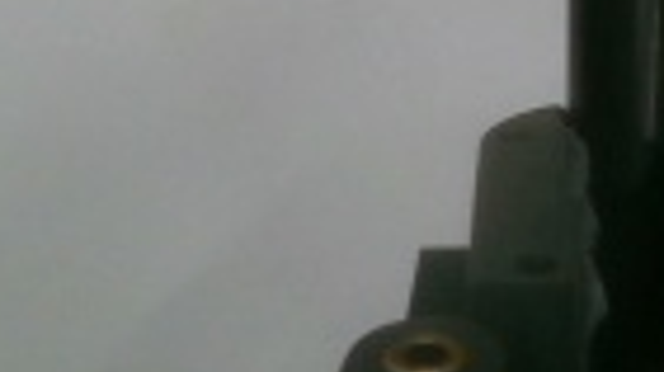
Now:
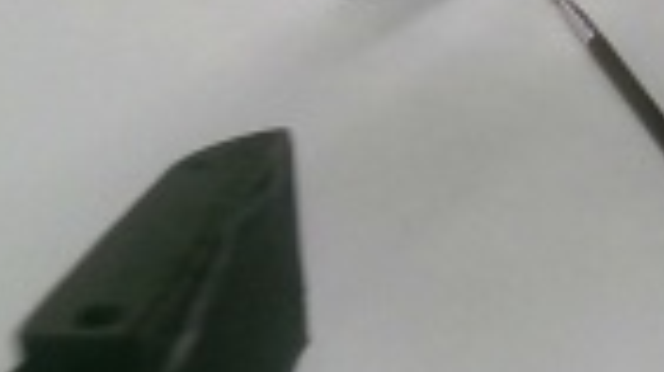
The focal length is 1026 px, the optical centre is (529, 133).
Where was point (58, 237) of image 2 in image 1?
out of view
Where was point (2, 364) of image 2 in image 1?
hidden
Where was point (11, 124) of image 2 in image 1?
out of view
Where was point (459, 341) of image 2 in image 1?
out of view
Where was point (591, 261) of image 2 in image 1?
out of view
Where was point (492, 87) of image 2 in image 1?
out of view
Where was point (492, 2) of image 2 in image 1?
out of view
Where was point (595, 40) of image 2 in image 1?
out of view
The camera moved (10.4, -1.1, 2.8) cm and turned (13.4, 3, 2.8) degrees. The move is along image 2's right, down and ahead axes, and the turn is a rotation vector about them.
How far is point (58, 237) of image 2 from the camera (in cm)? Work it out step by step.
Same point in image 1: out of view, so can't triangulate
Estimated depth ≈ 22.8 cm
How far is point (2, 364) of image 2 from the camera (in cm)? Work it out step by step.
Same point in image 1: hidden, so can't triangulate
Estimated depth ≈ 19.9 cm
